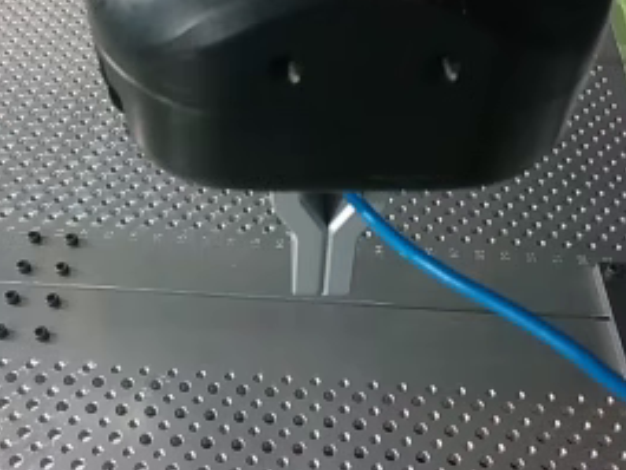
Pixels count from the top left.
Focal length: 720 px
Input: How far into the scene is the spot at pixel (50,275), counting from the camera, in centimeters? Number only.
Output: 54.5
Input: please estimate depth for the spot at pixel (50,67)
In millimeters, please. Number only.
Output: 717
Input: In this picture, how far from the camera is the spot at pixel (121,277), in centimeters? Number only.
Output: 54.7
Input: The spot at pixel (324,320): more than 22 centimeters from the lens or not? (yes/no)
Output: yes
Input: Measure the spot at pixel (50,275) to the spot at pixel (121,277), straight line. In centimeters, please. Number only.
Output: 5.5
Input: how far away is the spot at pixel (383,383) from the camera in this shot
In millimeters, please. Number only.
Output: 502
